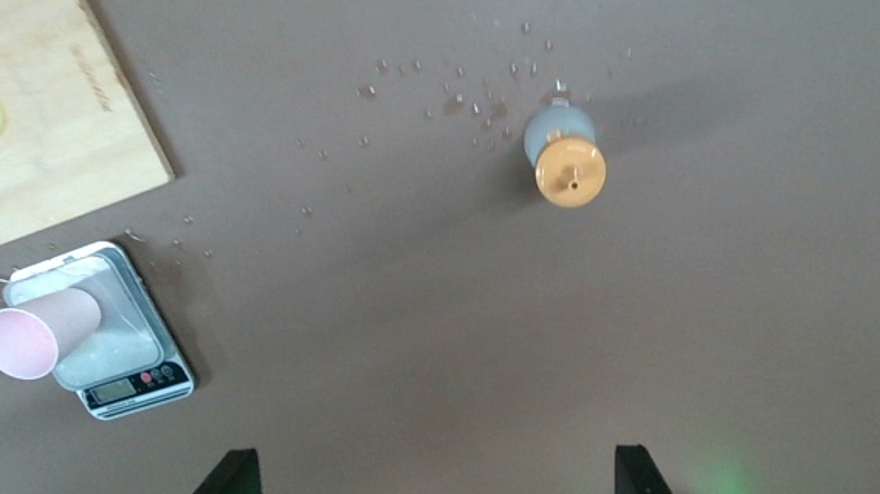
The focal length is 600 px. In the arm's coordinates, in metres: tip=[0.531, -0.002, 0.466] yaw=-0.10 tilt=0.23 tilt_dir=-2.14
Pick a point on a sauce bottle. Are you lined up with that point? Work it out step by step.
Sauce bottle: pixel (563, 158)
Going straight down, the gripper lands at: (511, 149)
Offset right in the image ≈ 0.045 m
Offset up in the image ≈ 0.022 m
Image right, in the arm's axes = (cos(yaw), sin(yaw)) = (cos(-0.10), sin(-0.10)) = (0.995, -0.100)
Image up, in the arm's axes = (-sin(yaw), cos(yaw)) = (0.100, 0.995)
Move = offset right × image right + offset up × image up = 0.045 × (0.995, -0.100) + 0.022 × (0.100, 0.995) = (0.047, 0.017) m
Goal = tip + move = (0.531, -0.002) + (0.047, 0.017) = (0.578, 0.015) m
Distance to move = √(0.047² + 0.017²) = 0.050 m
Lined up (within 0.02 m)? 0.050 ≥ 0.02, so no
